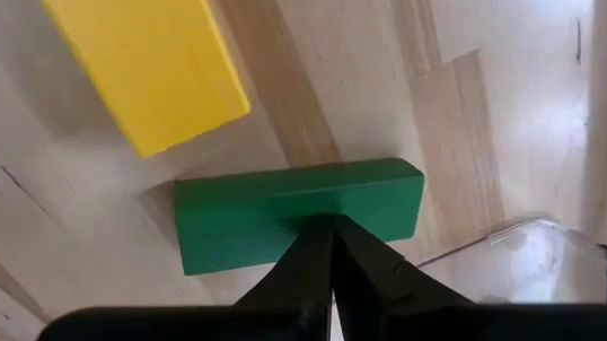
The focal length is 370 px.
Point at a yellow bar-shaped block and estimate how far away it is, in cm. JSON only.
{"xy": [134, 46], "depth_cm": 7.7}
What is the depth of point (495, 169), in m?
0.14
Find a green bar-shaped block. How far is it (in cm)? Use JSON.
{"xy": [298, 213], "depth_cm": 10.6}
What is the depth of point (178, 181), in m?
0.10
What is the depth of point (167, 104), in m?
0.08
